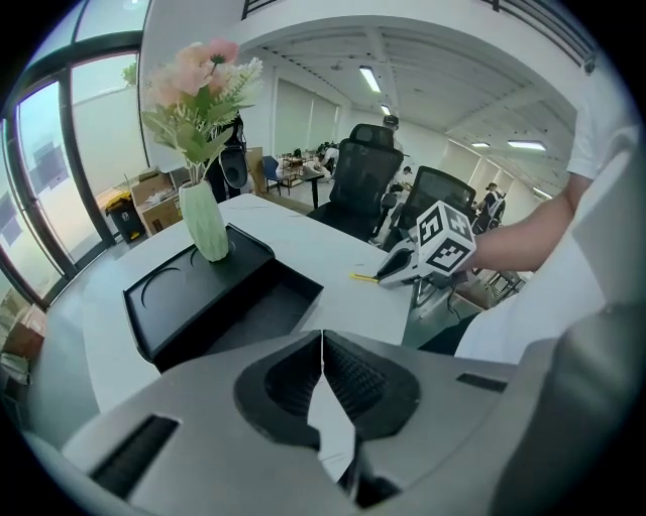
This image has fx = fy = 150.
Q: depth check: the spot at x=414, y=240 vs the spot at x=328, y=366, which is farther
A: the spot at x=414, y=240
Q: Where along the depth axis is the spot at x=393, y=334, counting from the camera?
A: 247 millimeters
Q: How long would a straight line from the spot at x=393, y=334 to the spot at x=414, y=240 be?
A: 178 millimeters
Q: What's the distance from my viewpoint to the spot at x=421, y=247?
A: 214 millimeters
